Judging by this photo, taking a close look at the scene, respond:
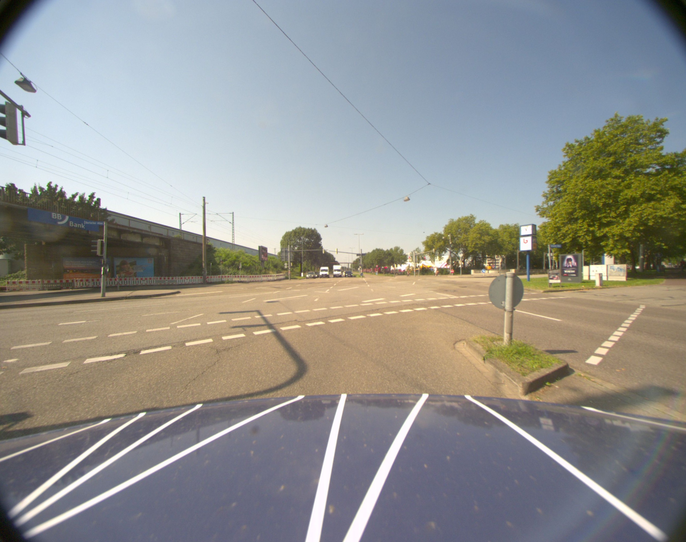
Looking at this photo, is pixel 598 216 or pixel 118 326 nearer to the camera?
pixel 118 326

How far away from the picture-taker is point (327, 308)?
10085 millimetres

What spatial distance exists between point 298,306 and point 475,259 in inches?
3191

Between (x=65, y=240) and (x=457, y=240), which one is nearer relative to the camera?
(x=65, y=240)

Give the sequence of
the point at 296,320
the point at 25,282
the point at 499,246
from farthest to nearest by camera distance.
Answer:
the point at 499,246 > the point at 25,282 > the point at 296,320

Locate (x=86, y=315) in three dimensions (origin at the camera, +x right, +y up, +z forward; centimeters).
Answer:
(-1034, -166, 966)

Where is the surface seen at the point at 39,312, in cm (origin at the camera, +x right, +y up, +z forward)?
(-1324, -169, 1047)

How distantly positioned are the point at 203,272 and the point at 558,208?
47584 millimetres

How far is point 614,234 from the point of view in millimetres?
23931

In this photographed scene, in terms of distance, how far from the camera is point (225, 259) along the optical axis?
38583 millimetres

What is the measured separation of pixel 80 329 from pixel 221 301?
19.0ft

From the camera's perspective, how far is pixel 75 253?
26.2 metres

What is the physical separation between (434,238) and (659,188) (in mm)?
47840

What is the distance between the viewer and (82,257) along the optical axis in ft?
85.6

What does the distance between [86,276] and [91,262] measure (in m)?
1.62

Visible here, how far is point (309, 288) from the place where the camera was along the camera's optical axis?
1998 centimetres

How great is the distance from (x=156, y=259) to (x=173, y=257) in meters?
1.97

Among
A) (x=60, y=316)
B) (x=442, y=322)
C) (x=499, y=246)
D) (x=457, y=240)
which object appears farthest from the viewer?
(x=499, y=246)

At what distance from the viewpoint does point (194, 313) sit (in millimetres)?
9591

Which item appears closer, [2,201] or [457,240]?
[2,201]

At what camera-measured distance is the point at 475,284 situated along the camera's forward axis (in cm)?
2212

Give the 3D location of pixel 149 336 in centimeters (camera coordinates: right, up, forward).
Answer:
(-507, -164, 628)

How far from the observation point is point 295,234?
60.2 m
